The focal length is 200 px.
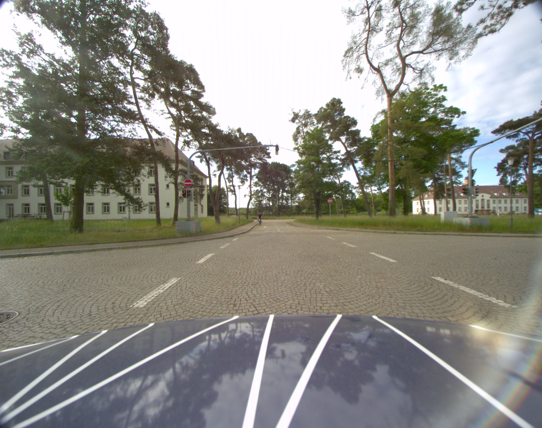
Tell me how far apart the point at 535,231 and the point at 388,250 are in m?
14.2

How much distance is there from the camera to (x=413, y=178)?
805 inches

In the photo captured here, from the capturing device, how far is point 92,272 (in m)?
6.04

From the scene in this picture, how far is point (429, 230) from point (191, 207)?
133ft

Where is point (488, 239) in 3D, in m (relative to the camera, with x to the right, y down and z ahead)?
(13.94, 1.62, 12.73)

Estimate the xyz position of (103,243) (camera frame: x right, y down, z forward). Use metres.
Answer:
(-9.33, 1.64, 11.22)

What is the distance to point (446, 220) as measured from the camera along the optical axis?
17.9m

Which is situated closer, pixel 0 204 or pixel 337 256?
pixel 337 256

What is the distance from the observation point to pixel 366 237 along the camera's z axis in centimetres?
1391

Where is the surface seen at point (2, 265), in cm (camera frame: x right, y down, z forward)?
(-961, 184, 723)

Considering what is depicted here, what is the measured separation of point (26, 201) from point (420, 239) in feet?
202

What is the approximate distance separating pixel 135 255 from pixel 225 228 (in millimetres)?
11267

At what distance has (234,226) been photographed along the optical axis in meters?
22.8

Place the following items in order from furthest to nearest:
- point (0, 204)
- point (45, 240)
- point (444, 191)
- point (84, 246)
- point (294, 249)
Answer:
1. point (444, 191)
2. point (0, 204)
3. point (45, 240)
4. point (84, 246)
5. point (294, 249)

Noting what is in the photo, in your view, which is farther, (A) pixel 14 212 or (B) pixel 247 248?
(A) pixel 14 212

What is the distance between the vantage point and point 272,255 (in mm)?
8019

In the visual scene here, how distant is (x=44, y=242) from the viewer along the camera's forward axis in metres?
11.2

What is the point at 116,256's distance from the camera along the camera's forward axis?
863 cm

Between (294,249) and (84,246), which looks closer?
(294,249)

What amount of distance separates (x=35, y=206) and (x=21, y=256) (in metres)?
45.4

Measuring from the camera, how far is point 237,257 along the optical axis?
7.76 m

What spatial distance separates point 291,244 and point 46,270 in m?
9.41

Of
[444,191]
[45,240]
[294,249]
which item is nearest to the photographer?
[294,249]
